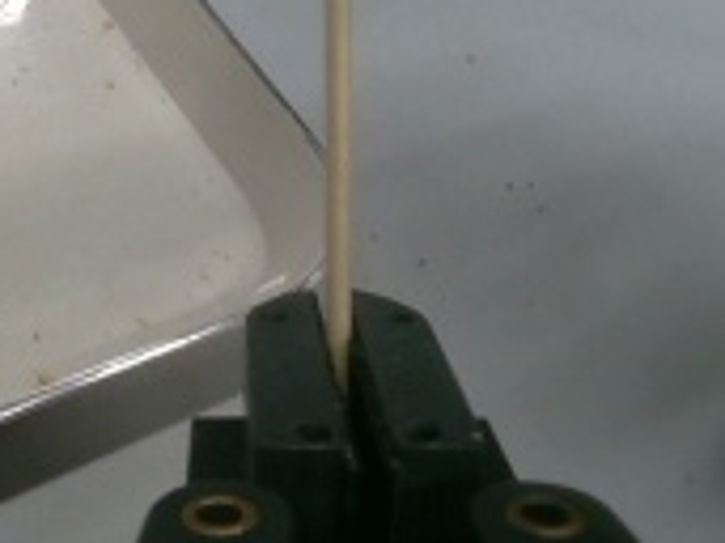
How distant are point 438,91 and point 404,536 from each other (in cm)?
17.5

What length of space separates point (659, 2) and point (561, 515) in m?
0.275

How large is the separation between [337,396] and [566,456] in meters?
0.106

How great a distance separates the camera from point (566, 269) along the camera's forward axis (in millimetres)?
213

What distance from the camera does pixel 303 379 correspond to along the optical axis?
0.085m

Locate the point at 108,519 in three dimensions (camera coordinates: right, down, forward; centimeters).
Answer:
(-3.8, 3.7, 13.2)

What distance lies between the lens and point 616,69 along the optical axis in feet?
0.909

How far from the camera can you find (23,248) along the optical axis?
0.496ft

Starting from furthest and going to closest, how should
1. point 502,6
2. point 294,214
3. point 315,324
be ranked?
1. point 502,6
2. point 294,214
3. point 315,324

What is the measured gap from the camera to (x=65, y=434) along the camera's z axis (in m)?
0.138

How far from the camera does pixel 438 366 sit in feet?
0.284

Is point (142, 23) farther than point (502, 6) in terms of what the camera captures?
No

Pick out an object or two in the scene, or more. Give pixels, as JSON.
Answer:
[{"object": "thin wooden skewer", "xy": [337, 65]}]

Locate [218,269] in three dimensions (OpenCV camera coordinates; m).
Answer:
(-0.027, 0.000, 0.167)

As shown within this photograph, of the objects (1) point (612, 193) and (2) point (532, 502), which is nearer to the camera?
(2) point (532, 502)

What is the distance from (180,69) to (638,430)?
118 millimetres

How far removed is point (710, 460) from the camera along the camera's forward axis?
0.639 feet

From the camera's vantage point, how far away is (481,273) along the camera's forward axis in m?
0.201
